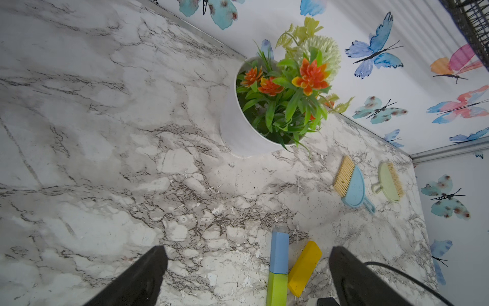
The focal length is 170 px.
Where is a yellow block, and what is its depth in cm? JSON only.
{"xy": [301, 272], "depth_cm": 31.0}
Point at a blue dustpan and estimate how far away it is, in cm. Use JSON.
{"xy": [355, 198], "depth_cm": 45.1}
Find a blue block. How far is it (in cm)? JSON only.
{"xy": [279, 253], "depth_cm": 29.9}
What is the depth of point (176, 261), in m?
0.240
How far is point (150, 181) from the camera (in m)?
0.249
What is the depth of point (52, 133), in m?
0.213
